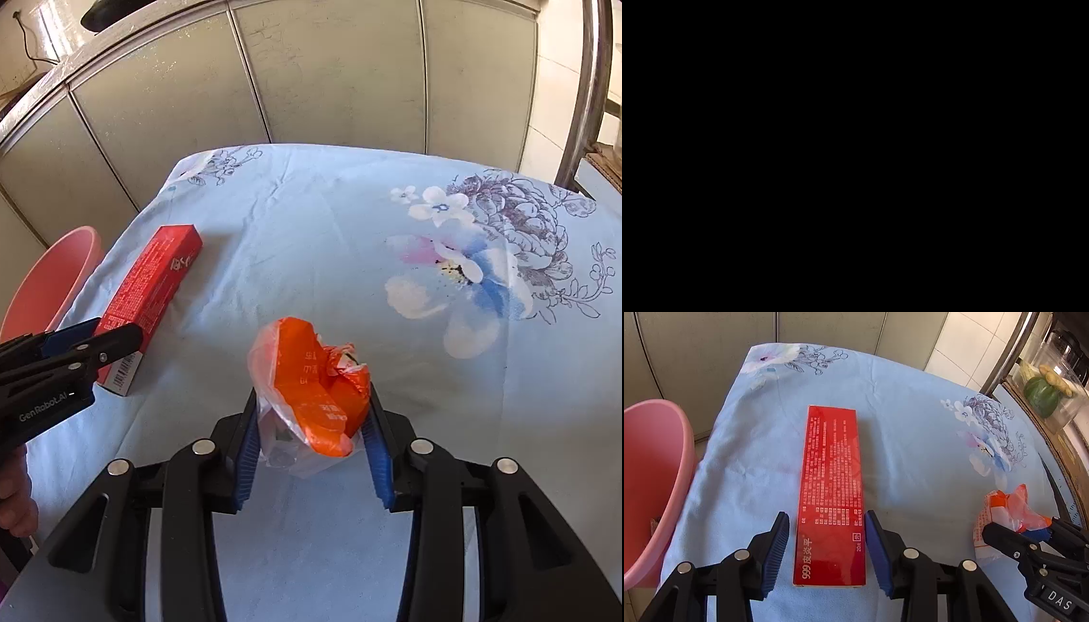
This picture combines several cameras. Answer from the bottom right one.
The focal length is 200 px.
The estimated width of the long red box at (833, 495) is 3.9 centimetres.
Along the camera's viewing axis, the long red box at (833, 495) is 12.2 centimetres out.
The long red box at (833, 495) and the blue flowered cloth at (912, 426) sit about 13.3 centimetres from each other.
